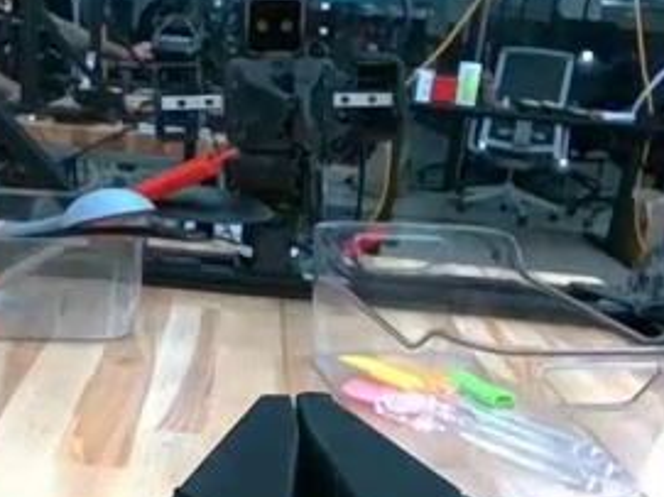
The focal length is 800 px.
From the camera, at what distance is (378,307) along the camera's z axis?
0.77 meters

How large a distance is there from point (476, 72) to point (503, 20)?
526mm

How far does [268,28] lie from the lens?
1.976 feet

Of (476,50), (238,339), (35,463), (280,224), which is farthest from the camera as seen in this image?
(476,50)

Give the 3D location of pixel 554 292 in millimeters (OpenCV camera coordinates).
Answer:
(218, 45, 820)

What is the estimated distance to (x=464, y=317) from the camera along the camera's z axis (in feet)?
2.56

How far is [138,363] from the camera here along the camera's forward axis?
0.57 m

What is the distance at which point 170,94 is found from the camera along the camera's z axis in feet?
1.97

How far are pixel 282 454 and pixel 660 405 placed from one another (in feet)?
1.39

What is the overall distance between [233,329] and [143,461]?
228 mm

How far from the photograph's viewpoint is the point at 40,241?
0.56 m

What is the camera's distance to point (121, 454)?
0.45 meters

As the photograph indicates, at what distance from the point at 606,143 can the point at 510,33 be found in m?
0.93

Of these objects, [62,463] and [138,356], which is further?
[138,356]

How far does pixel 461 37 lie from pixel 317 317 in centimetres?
415.8

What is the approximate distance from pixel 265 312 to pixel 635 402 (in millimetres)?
353

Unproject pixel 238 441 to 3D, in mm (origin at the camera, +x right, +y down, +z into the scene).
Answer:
(-11, 22, 87)

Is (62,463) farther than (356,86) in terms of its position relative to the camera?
No

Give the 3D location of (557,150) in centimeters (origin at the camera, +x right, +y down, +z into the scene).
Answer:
(132.9, -57.7, 502.0)

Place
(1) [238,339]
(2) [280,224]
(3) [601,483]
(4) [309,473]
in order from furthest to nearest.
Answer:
(2) [280,224], (1) [238,339], (3) [601,483], (4) [309,473]

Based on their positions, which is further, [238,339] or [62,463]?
[238,339]

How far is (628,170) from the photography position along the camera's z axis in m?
4.98

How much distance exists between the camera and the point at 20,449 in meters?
0.44
